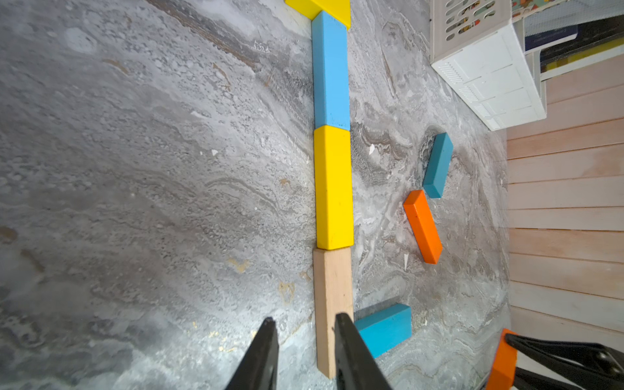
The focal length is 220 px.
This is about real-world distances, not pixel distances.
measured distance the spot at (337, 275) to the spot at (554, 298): 69.4 cm
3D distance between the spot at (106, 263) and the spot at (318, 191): 12.9 cm
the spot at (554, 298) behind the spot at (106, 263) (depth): 42.3 cm
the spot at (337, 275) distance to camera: 16.8 cm
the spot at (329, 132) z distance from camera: 16.8 cm
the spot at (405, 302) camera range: 25.3 cm
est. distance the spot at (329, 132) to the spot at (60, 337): 17.5 cm
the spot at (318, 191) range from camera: 17.3 cm
